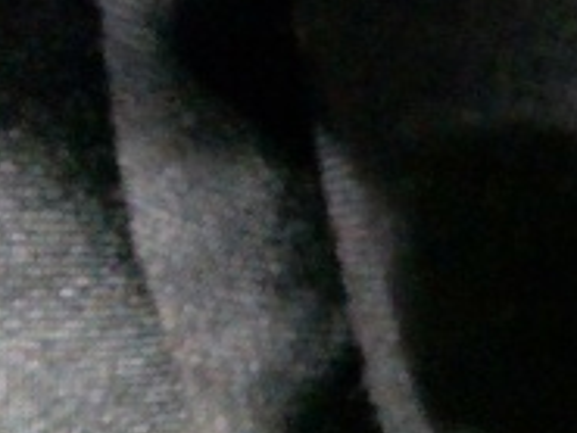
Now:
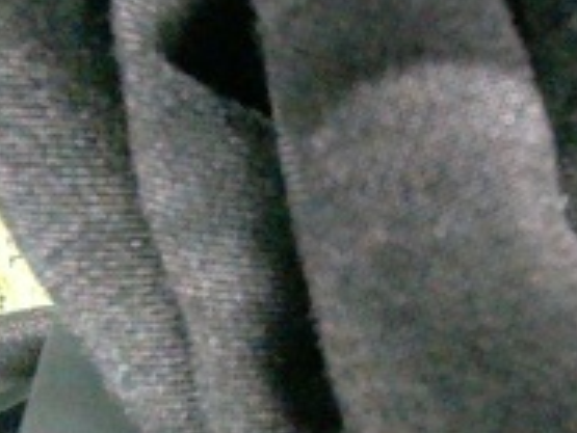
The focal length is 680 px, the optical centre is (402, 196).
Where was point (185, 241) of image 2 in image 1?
moved
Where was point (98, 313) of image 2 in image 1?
moved
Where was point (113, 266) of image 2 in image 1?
moved
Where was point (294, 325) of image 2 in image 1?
on the gripper
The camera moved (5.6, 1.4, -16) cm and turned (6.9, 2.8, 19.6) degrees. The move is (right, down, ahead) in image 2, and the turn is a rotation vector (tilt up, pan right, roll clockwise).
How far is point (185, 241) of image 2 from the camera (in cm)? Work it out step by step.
Same point in image 1: it moved, so can't triangulate
Depth ≈ 5.7 cm
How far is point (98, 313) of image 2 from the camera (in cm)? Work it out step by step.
Same point in image 1: it moved, so can't triangulate
Depth ≈ 5.9 cm
